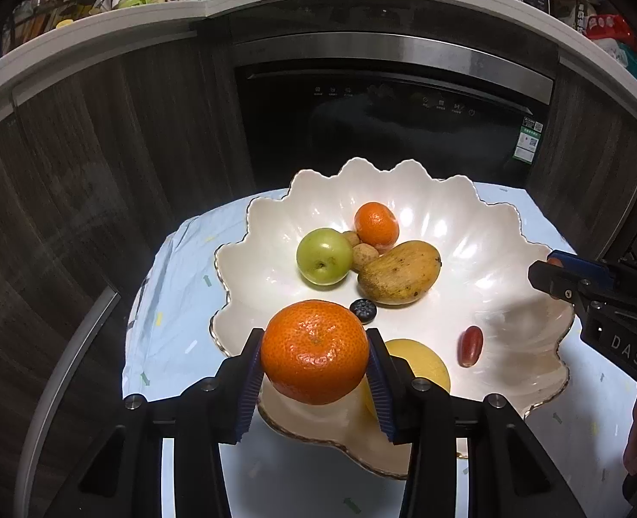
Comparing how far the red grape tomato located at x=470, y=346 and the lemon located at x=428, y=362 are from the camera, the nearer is the lemon.
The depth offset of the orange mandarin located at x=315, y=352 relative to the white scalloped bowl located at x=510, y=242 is -12 centimeters.
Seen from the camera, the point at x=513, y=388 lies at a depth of 13 centimeters.
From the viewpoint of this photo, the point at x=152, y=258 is 40 centimeters away.
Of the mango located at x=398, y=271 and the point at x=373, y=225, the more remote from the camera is the point at x=373, y=225.
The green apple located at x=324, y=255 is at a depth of 21 centimeters.
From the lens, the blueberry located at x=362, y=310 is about 20 centimeters away.
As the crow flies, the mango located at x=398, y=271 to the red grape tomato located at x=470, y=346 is 8 centimeters.
